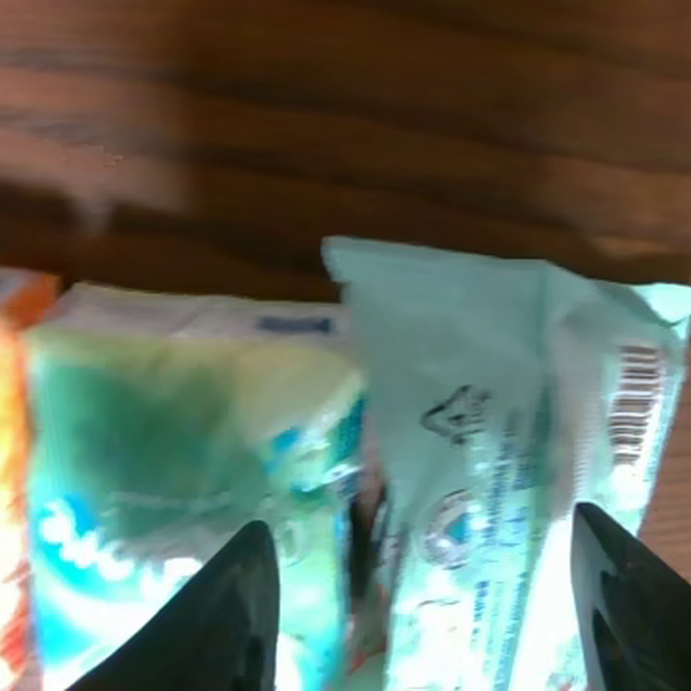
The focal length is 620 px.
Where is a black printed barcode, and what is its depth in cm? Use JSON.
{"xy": [640, 386], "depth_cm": 11.3}
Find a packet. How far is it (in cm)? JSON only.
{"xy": [196, 390], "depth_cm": 8.9}
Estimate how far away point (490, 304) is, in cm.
9.9
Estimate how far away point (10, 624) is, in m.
0.100
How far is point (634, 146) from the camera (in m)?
0.124
